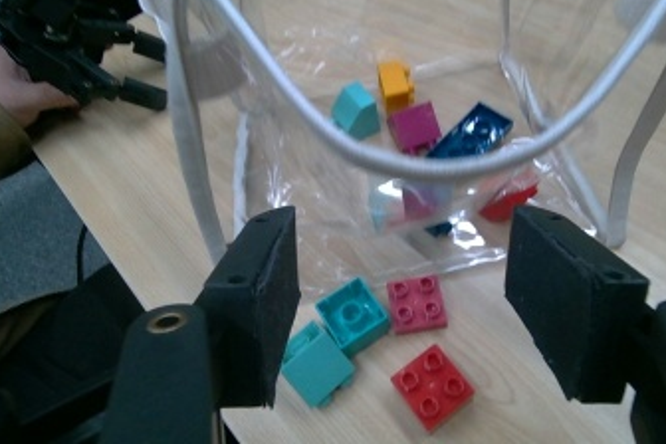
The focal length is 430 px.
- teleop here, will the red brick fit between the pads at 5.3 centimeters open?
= Yes
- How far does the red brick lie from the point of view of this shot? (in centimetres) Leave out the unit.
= 22.1
